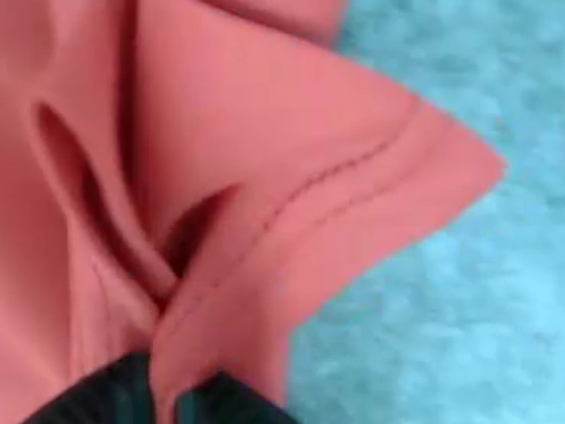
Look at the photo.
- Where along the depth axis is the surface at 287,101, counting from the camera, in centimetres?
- around 11.5 centimetres
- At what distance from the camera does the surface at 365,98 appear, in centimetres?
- around 11.6 centimetres
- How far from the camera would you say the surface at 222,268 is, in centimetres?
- around 12.2 centimetres
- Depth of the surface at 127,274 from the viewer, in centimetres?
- around 12.5 centimetres
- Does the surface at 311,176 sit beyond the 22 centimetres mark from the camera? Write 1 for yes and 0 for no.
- 0
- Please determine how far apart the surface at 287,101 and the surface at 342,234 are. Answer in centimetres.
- around 2.8 centimetres
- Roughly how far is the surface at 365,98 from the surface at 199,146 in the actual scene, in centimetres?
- around 2.8 centimetres
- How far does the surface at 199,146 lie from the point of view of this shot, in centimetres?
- around 11.8 centimetres
